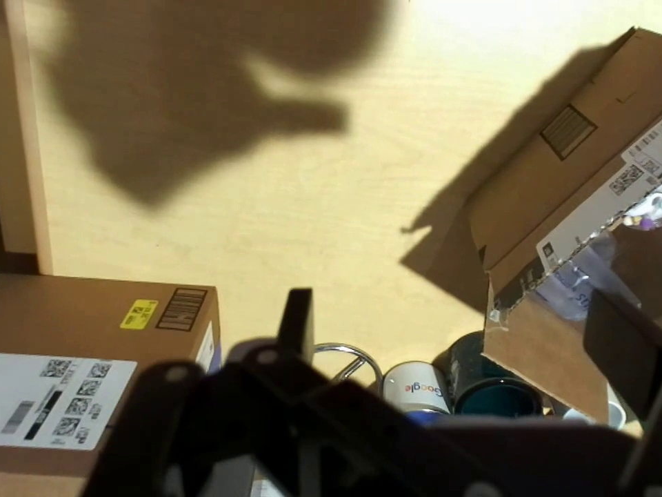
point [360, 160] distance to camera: 53.7 cm
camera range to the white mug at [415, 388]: 63.2 cm
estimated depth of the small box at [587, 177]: 38.2 cm
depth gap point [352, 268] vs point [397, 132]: 9.1 cm
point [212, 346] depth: 62.8 cm
